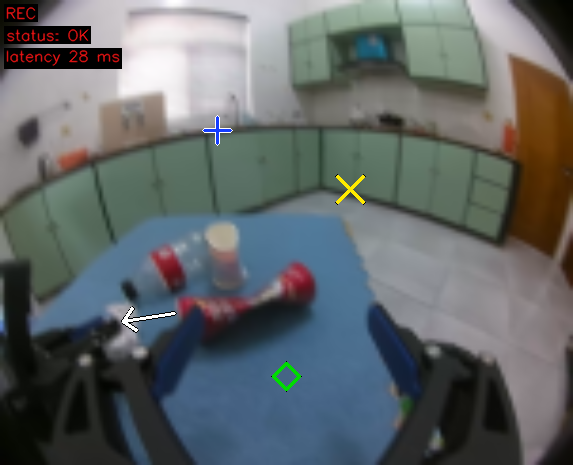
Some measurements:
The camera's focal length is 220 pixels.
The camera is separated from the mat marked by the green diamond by 0.172 m.
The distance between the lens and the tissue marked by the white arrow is 0.182 m.
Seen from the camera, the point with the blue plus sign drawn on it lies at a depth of 1.469 m.
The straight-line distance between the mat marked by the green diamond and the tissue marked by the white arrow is 0.184 m.
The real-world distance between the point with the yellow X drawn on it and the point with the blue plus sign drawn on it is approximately 1.492 m.
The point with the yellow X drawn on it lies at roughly 2.281 m from the camera.
